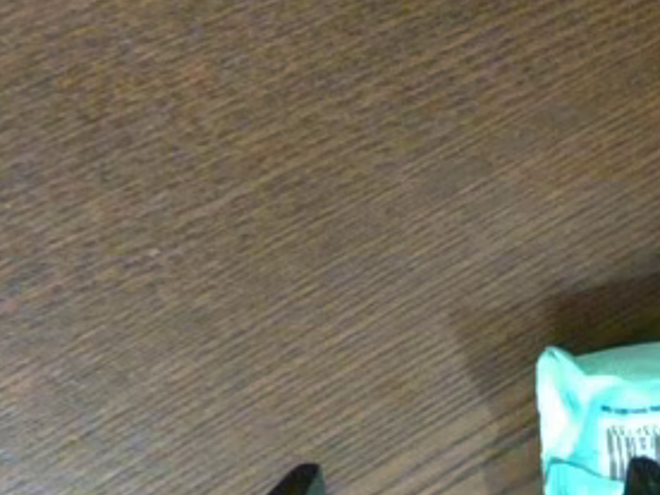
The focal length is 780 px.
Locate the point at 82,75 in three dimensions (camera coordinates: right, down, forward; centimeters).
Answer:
(-4.2, -3.0, 14.6)

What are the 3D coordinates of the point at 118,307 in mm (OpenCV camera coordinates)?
(-39, 11, 157)

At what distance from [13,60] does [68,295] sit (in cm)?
4.3

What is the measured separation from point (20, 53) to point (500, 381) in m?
0.113

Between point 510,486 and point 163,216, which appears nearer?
point 163,216

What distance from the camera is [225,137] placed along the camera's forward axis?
0.151m

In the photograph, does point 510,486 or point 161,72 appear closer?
point 161,72

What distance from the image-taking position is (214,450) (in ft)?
0.544

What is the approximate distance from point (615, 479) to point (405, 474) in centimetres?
4.6

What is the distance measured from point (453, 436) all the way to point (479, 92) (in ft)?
0.247

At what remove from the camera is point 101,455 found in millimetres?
163

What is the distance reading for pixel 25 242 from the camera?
0.152m

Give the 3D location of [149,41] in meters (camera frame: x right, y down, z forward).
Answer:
(-0.031, -0.037, 0.146)

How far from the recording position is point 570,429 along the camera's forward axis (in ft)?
0.515

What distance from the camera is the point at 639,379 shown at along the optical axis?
0.152 metres

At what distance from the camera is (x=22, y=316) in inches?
6.12

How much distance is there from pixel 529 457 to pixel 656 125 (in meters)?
0.081

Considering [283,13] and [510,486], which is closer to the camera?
[283,13]

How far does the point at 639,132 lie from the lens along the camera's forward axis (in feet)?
0.522

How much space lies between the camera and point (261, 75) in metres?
0.149

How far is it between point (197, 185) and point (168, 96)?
17 millimetres
